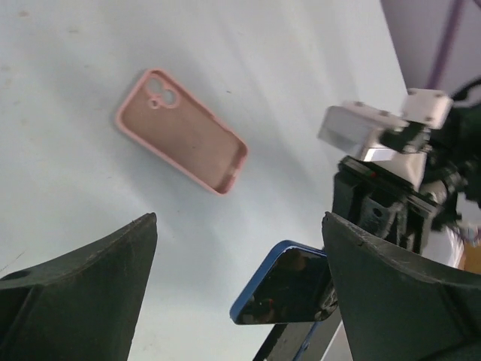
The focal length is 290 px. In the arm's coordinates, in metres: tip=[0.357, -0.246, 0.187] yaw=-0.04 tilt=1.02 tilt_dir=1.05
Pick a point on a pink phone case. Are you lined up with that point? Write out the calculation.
Pink phone case: pixel (159, 116)
Going straight down, the gripper lands at: (130, 197)
Gap right in the picture ≈ 0.030 m
Gap up in the picture ≈ 0.081 m
Picture right, in the arm's axes = (cos(yaw), sin(yaw)) = (cos(-0.04), sin(-0.04)) = (0.999, -0.040)
Picture up, in the arm's axes = (-sin(yaw), cos(yaw)) = (0.040, 0.999)
Move = gap right · picture right + gap up · picture up = 0.030 · (0.999, -0.040) + 0.081 · (0.040, 0.999) = (0.033, 0.080) m
Goal = tip + move = (0.357, -0.246) + (0.033, 0.080) = (0.390, -0.166) m
Length of the move = √(0.033² + 0.080²) = 0.087 m
Lined up (within 0.02 m)? 0.087 ≥ 0.02, so no
